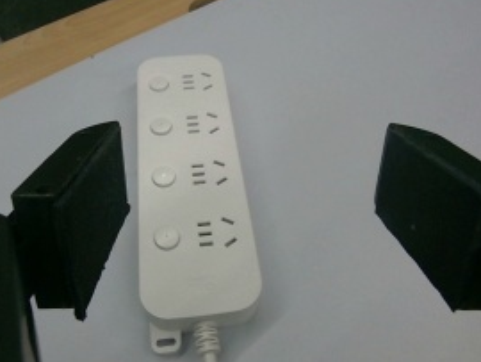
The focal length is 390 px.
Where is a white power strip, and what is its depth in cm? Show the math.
Location: (198, 189)
Endpoints: (138, 217), (250, 217)
Apparent span = 250 - 138 = 112 px
Real span ≈ 6.8 cm
Distance = focal length × real span / apparent span = 390 × 6.8 / 112 = 23.7 cm
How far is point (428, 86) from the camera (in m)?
0.347
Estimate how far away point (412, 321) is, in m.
0.232
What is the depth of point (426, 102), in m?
0.336
